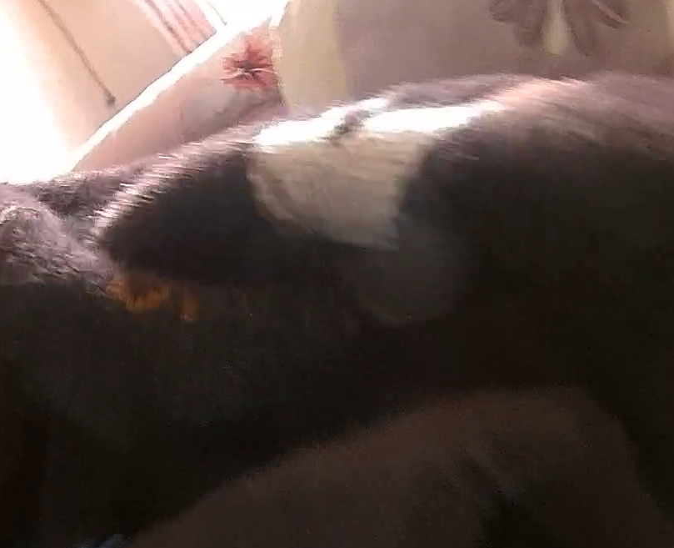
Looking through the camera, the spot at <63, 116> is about 2.323 meters away.
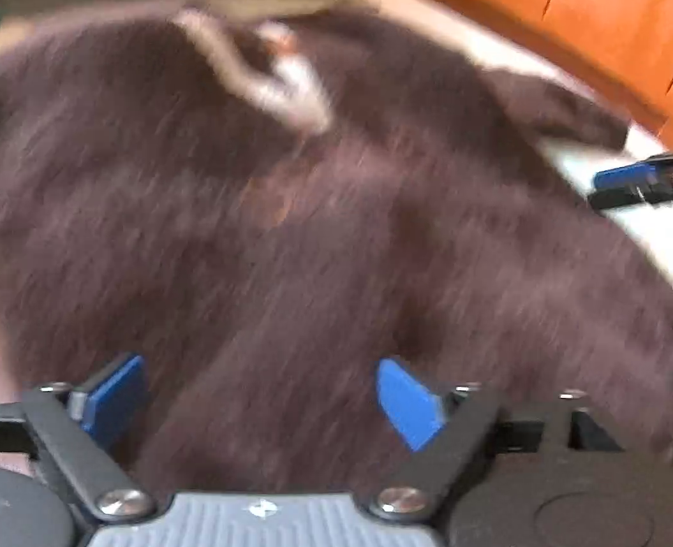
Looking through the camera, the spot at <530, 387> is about 0.235 meters away.
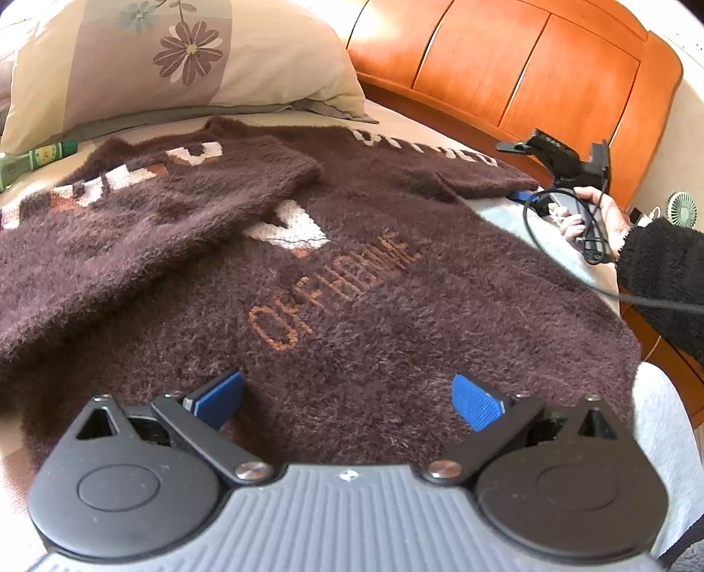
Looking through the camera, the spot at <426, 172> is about 0.352 meters away.
